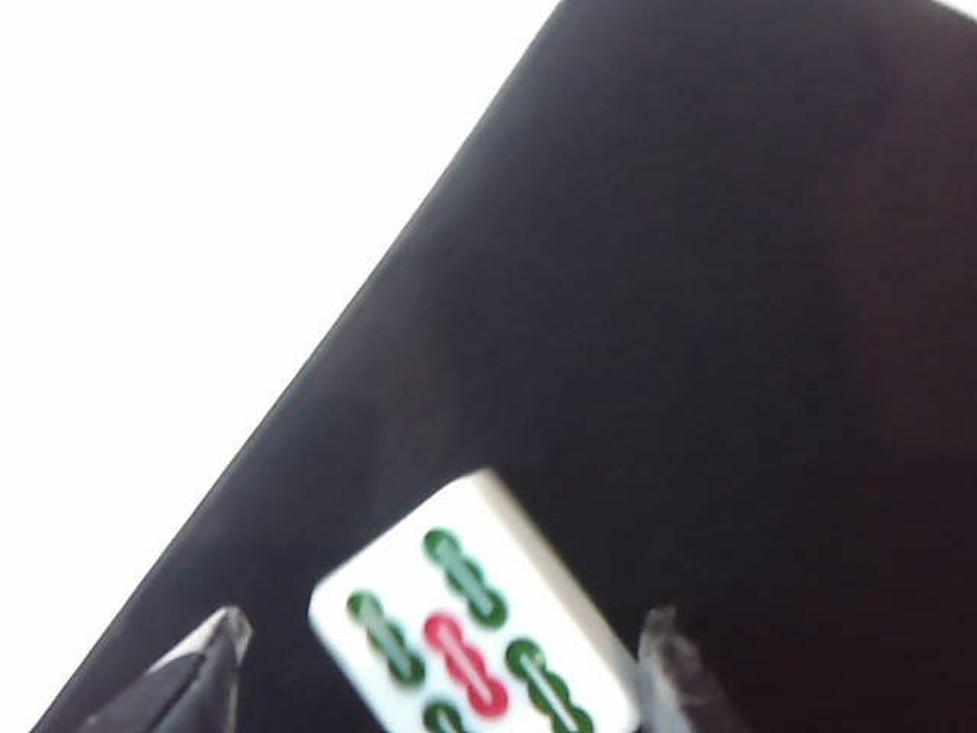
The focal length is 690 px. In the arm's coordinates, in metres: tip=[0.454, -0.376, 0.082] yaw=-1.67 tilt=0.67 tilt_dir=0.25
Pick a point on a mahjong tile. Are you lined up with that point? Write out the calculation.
Mahjong tile: pixel (463, 629)
Going straight down, the gripper lands at: (451, 632)
Offset right in the picture ≈ 0.002 m
Offset up in the picture ≈ 0.000 m
Picture right, in the arm's axes = (cos(yaw), sin(yaw)) = (cos(-1.67), sin(-1.67)) = (-0.099, -0.995)
Picture up, in the arm's axes = (-sin(yaw), cos(yaw)) = (0.995, -0.099)
Move = offset right · picture right + offset up · picture up = 0.002 · (-0.099, -0.995) + 0.000 · (0.995, -0.099) = (0.000, -0.002) m
Goal = tip + move = (0.454, -0.376) + (0.000, -0.002) = (0.454, -0.378) m
Distance to move = √(0.000² + (-0.002)²) = 0.002 m
Lined up (within 0.02 m)? 0.002 < 0.02, so yes
